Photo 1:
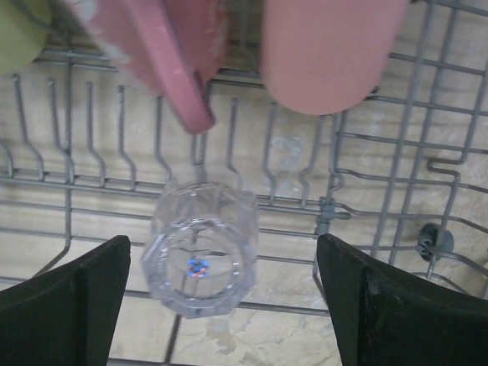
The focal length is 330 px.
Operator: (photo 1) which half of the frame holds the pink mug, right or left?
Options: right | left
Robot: right
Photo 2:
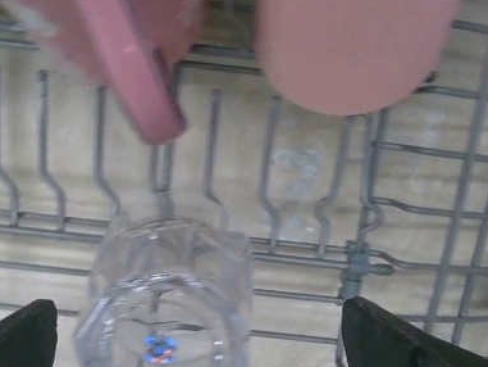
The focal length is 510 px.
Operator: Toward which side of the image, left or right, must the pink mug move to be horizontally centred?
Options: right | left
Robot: left
